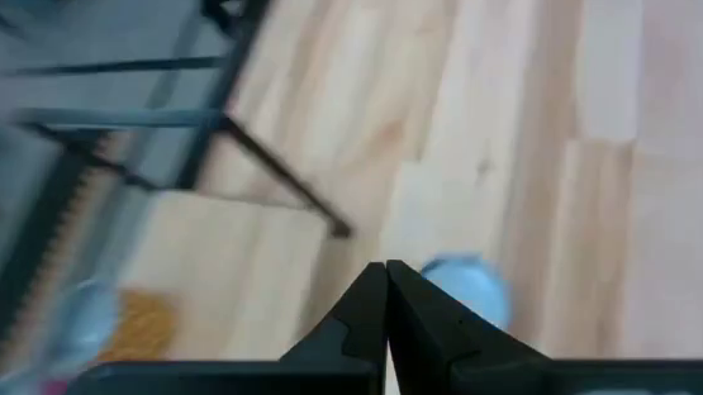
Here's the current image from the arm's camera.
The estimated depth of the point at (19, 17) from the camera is 125.4 in.
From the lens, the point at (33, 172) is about 88.3 in away.
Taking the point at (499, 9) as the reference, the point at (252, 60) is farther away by 4.3 in.
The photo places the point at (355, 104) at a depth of 16.6 in.
